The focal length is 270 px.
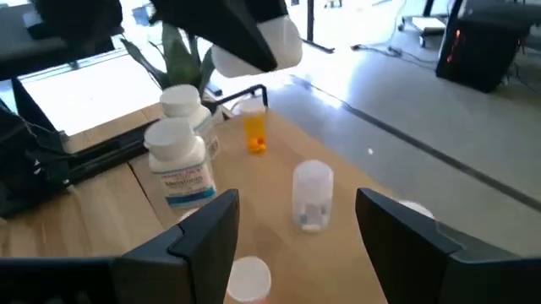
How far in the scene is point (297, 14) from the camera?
11.442ft

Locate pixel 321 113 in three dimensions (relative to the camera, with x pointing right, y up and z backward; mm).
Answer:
(355, 294, -2111)

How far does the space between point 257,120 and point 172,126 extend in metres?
0.10

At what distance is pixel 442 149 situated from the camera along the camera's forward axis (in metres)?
1.74

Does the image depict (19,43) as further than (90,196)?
Yes

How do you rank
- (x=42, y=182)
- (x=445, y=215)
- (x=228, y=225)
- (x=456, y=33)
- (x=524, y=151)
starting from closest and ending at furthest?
1. (x=228, y=225)
2. (x=42, y=182)
3. (x=445, y=215)
4. (x=524, y=151)
5. (x=456, y=33)

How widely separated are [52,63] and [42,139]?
1.052 feet

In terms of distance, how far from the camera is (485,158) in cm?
166.0

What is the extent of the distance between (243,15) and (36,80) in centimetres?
372.8

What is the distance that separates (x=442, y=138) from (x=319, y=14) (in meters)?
2.68

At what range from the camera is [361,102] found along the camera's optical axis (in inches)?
86.10

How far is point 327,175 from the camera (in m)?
0.21

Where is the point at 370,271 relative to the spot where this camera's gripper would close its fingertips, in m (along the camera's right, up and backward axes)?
(0.065, -0.077, -0.108)

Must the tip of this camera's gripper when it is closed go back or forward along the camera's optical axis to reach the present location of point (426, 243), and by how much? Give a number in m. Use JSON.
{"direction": "back", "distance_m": 0.044}

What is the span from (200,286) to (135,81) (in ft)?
10.12

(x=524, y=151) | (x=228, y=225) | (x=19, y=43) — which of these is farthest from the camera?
(x=524, y=151)

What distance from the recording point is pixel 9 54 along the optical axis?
2.198 feet

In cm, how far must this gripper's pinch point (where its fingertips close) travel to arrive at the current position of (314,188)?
10.7

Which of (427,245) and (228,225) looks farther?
(228,225)

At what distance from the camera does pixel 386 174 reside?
1.60 metres

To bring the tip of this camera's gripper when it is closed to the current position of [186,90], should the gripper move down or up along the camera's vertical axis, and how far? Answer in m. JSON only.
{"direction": "up", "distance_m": 0.082}

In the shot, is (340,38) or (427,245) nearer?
(427,245)

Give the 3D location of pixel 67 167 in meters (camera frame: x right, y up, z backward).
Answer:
(-0.395, -0.030, -0.514)

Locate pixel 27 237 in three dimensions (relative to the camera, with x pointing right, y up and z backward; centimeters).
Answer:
(-39.7, -13.8, -43.4)

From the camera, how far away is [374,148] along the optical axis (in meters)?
1.78

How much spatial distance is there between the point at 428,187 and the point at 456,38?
4.797 feet

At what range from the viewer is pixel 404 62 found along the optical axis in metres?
2.69
